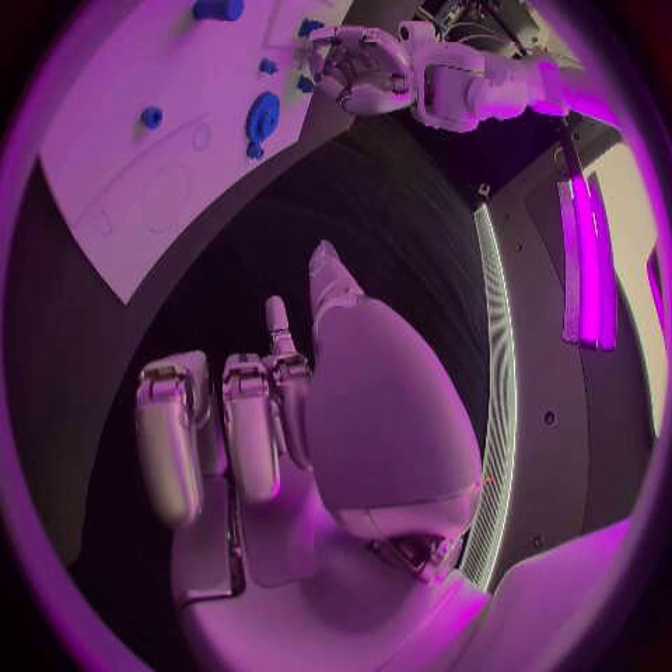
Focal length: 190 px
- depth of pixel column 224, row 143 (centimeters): 16
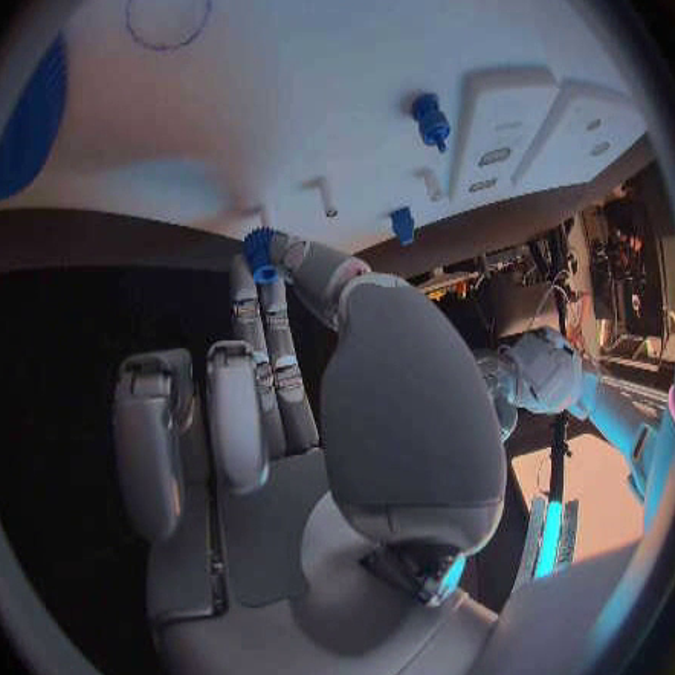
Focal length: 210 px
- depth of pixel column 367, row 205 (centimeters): 16
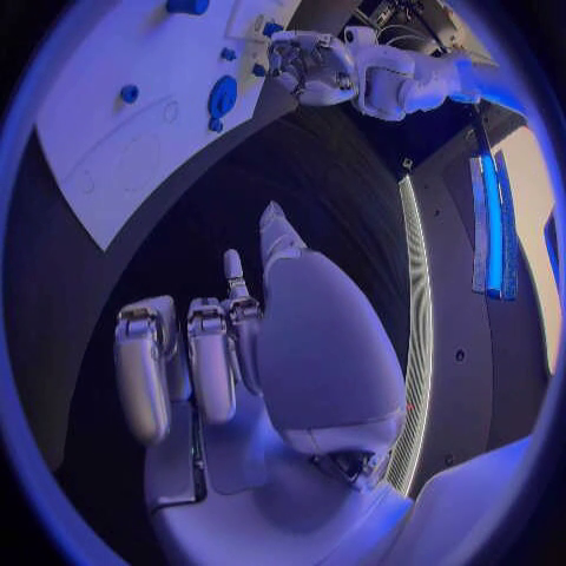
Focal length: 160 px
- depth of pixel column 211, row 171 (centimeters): 34
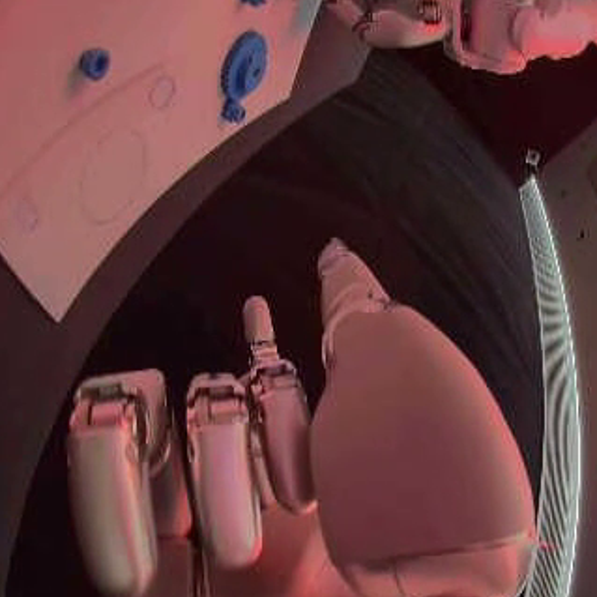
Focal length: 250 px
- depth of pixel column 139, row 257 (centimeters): 27
